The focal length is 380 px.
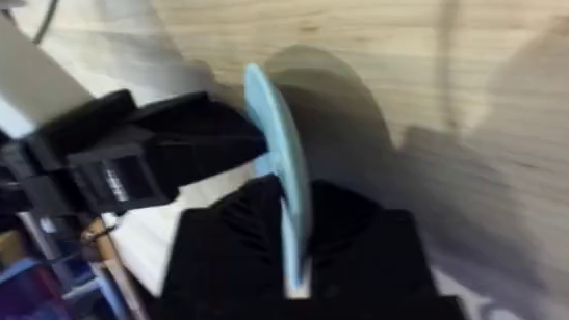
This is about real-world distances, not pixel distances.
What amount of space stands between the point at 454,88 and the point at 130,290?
153.0 centimetres

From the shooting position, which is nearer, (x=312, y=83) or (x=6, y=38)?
(x=312, y=83)

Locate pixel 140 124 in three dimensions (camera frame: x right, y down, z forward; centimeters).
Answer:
(-8.8, -2.2, 23.6)

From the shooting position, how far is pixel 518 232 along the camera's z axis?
14.4 cm

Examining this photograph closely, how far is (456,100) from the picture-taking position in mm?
140

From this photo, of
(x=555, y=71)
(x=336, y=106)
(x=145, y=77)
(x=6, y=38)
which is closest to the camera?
(x=555, y=71)

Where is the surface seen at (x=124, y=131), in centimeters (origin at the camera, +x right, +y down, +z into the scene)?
(-9.2, -1.6, 22.0)

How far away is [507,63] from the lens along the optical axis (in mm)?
122

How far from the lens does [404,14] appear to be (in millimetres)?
140

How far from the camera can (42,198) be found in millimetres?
210

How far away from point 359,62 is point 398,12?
2.8cm

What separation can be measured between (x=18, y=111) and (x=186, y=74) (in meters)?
0.106

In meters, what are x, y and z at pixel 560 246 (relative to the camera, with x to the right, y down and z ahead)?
(0.099, 0.031, 0.135)

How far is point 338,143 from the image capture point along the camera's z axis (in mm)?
195

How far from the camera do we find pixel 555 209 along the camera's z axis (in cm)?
13.0

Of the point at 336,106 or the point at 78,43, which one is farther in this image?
the point at 78,43

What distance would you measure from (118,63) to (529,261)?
0.362 metres

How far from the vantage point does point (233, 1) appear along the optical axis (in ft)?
0.679

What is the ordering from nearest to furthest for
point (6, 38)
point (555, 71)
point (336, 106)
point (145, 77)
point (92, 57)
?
1. point (555, 71)
2. point (336, 106)
3. point (6, 38)
4. point (145, 77)
5. point (92, 57)

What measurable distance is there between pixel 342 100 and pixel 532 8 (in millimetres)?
85

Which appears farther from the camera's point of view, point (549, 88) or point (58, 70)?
point (58, 70)

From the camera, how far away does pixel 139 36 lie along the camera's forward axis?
0.307 metres

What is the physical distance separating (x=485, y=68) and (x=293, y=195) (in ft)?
0.279
